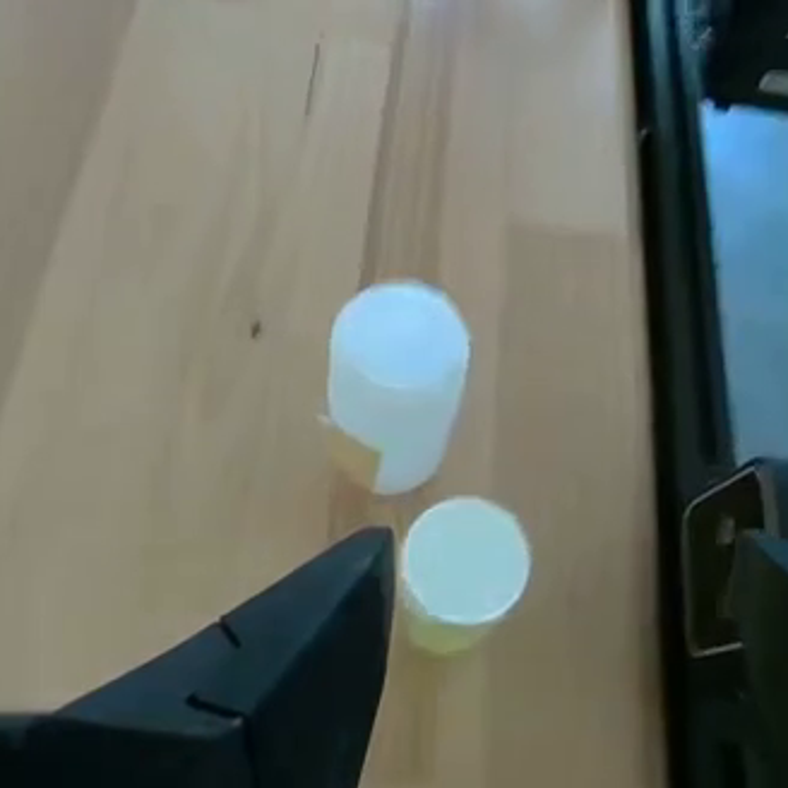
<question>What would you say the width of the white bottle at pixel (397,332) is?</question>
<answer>3.2 cm</answer>
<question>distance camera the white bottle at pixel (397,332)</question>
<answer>17.8 cm</answer>
